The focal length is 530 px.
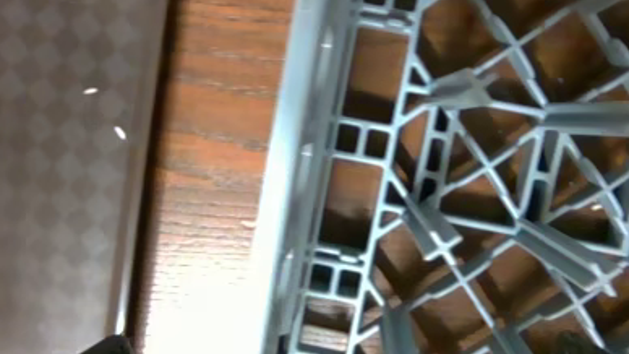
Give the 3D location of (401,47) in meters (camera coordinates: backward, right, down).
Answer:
(-0.249, 0.041, -0.061)

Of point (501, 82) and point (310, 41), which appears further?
point (501, 82)

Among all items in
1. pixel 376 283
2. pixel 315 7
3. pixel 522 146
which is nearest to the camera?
pixel 315 7

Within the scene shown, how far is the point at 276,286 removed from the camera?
0.558 feet

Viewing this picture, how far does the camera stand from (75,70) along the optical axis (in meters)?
0.26

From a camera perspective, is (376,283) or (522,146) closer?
(522,146)

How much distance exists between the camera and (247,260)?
10.65 inches

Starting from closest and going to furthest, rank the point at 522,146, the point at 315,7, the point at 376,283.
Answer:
the point at 315,7
the point at 522,146
the point at 376,283

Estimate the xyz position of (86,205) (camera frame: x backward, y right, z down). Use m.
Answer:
(-0.271, -0.116, 0.015)

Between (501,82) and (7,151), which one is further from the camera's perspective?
(7,151)

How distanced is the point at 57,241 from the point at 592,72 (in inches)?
10.91

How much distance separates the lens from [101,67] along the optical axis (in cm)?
26.3

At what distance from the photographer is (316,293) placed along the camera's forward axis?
0.25 m

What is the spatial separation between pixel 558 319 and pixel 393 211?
0.10 meters

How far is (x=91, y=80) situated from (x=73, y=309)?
0.390 ft

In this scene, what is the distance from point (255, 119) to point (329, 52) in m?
0.09

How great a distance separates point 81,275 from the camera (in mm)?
275

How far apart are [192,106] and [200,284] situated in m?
0.09

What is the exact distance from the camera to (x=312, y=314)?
10.59 inches

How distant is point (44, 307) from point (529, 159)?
255 mm

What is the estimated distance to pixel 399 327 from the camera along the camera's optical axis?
0.22m

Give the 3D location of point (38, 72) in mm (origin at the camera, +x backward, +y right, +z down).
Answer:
(-266, -137, -52)

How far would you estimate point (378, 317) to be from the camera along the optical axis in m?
0.26
